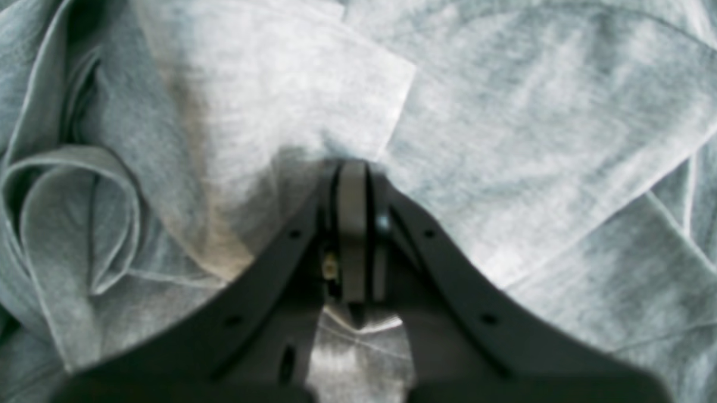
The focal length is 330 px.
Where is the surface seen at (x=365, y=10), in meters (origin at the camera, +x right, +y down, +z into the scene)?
(0.003, -0.065, 0.112)

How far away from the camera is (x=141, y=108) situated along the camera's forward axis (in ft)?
0.40

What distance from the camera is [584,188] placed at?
0.380 feet

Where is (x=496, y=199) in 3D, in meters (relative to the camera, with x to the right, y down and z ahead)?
(0.051, -0.001, 0.120)

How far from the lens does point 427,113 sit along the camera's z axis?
0.387ft

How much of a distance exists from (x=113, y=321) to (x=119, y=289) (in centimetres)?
1.2

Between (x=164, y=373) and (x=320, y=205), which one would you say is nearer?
(x=164, y=373)

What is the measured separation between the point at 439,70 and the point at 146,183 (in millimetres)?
116

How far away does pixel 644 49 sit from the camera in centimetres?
10.3

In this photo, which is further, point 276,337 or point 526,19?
point 526,19

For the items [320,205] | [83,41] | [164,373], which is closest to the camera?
[164,373]

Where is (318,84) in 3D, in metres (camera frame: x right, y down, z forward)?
(-0.014, -0.042, 0.116)

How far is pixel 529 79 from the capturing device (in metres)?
0.11

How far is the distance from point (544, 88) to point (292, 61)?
87 mm

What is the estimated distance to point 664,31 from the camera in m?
0.10

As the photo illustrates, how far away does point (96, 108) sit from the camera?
0.404ft

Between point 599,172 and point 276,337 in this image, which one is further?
point 599,172

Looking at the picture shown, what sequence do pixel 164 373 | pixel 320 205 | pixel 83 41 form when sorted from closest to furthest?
1. pixel 164 373
2. pixel 320 205
3. pixel 83 41

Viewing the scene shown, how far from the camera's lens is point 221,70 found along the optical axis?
0.344ft

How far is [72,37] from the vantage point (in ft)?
0.42

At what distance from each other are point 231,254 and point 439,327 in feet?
0.28

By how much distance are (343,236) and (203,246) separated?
66mm

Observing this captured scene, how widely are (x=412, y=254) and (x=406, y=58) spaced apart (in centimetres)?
7.2
